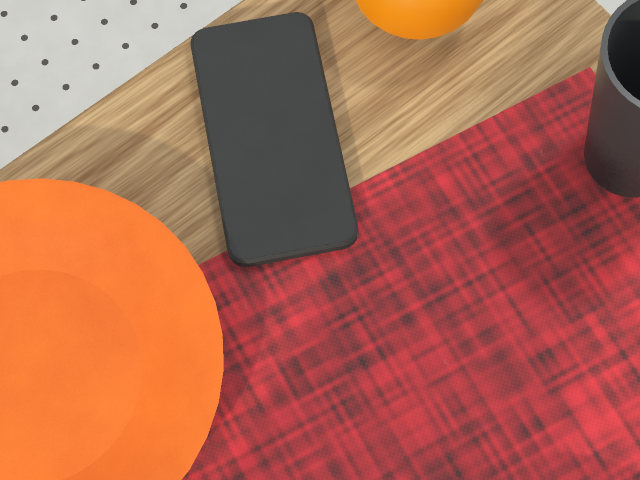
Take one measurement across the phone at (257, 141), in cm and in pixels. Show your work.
Physical size ≈ 6.9 cm
Opposite edges: (209, 150), (335, 127)
Size in the image = √((335 − 209)² + (150 − 127)²) = 128 px
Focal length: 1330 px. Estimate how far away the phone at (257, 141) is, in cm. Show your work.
Depth = focal length × physical size ÷ size in the image = 1330 × 6.9 ÷ 128 = 71.7 cm
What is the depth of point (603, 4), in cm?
166.6
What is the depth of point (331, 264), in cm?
69.5
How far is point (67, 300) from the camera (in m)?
0.686
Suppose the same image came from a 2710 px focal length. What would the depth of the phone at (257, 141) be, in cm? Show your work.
Depth = focal length × physical size ÷ size in the image = 2710 × 6.9 ÷ 128 = 146.1 cm
